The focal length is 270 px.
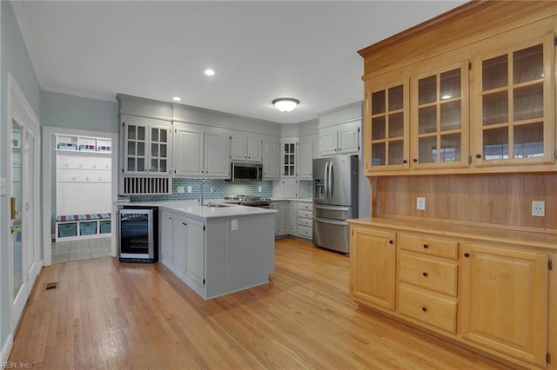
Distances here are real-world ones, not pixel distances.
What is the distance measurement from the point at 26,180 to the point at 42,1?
2241 millimetres

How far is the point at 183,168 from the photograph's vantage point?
5047mm

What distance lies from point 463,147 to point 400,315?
155 cm

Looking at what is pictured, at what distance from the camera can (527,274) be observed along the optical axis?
5.76ft

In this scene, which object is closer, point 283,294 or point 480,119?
point 480,119

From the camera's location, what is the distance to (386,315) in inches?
100

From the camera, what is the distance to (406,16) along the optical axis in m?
2.30

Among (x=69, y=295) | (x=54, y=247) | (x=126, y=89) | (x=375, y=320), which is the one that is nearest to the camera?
(x=375, y=320)

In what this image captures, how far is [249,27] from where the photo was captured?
2457mm

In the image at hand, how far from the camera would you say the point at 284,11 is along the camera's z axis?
7.32ft

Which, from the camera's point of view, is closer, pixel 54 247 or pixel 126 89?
pixel 126 89

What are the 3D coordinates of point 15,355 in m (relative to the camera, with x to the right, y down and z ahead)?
(-1.94, 1.26, 2.00)

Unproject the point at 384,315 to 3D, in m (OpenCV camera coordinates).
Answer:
(1.00, 1.24, 2.57)

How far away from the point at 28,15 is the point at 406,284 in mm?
4004

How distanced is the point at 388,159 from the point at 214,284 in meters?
2.29

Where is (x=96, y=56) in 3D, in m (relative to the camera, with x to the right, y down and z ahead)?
(-2.06, -1.45, 3.07)

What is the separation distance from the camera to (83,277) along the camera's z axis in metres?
3.61

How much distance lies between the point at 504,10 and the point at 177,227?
395 centimetres

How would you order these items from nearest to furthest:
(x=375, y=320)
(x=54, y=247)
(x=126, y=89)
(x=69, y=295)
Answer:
(x=375, y=320) → (x=69, y=295) → (x=126, y=89) → (x=54, y=247)

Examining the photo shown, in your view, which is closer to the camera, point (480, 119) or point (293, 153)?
point (480, 119)

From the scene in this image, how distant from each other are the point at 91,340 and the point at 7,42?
2.39m

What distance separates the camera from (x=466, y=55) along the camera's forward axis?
88.1 inches

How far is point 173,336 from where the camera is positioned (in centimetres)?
226
